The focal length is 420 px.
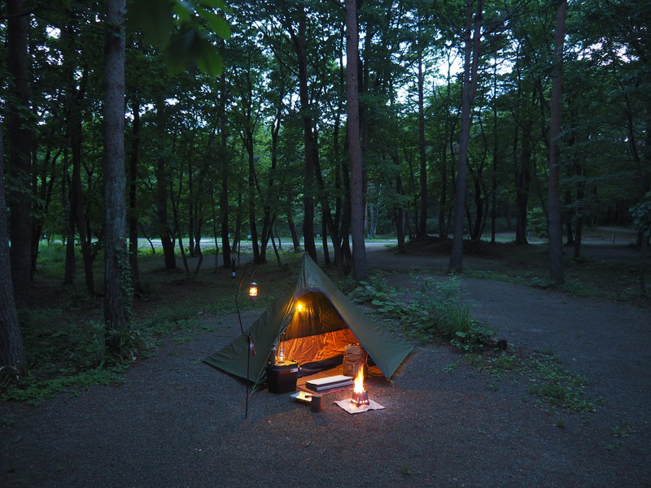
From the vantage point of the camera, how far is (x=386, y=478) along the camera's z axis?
373cm

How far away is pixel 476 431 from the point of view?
182 inches

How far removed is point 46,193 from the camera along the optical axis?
15.1m

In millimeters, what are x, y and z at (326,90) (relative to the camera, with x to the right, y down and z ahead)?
(51, -6397, 17469)

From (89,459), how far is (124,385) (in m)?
2.10

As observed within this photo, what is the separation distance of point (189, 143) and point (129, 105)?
2858mm

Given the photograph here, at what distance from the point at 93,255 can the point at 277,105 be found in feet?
36.1

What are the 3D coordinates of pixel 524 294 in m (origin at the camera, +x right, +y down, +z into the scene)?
(6.12, 1.54, 12.88)

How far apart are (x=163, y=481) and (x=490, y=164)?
26.6m

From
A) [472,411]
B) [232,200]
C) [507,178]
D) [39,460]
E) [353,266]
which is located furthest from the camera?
[507,178]

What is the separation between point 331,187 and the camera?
17016 mm

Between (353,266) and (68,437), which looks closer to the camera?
(68,437)

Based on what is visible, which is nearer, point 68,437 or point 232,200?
point 68,437

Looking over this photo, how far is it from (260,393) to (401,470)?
8.27 feet

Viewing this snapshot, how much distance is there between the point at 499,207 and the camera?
45.3 metres

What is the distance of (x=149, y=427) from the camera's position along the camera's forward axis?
15.4 feet

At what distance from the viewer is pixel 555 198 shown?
1372 centimetres

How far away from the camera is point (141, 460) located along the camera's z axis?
3984 mm

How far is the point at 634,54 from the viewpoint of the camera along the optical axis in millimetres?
11617

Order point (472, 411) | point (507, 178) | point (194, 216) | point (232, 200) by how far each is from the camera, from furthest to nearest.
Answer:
point (507, 178) → point (232, 200) → point (194, 216) → point (472, 411)

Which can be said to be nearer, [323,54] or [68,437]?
[68,437]

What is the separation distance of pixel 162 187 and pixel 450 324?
12910 millimetres

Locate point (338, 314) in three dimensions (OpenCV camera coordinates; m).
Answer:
(0.21, 1.12, 6.64)
